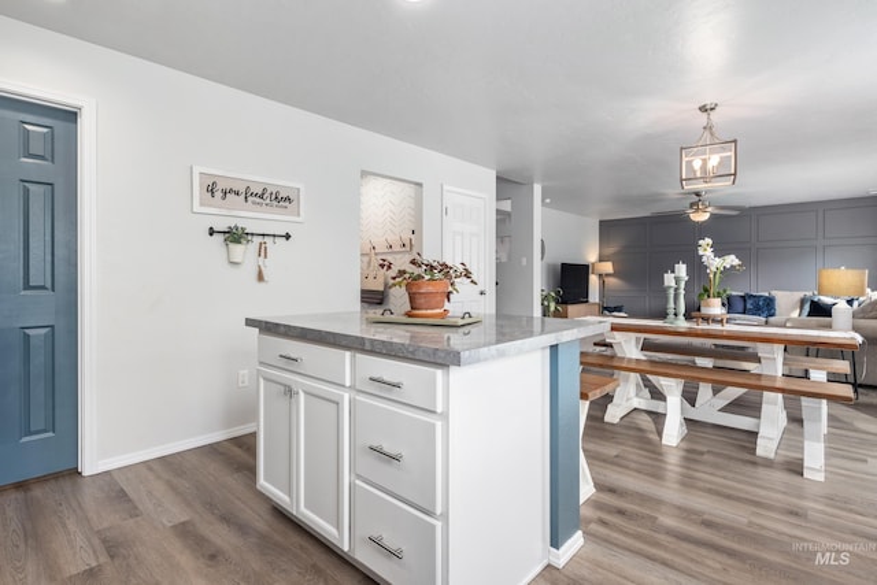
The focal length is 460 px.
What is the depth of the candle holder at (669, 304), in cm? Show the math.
Edges: (670, 285), (670, 322)
Actual span ≈ 28.9 cm
Span in pixels = 322 − 285 = 37 px
Distance = focal length × actual span ÷ span in pixels = 460 × 28.9 ÷ 37 = 359.3 cm
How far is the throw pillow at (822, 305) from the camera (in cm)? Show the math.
Edges: (808, 302), (837, 302)
Actual span ≈ 36.4 cm
Span in pixels = 837 − 808 = 29 px
Distance = focal length × actual span ÷ span in pixels = 460 × 36.4 ÷ 29 = 577.4 cm
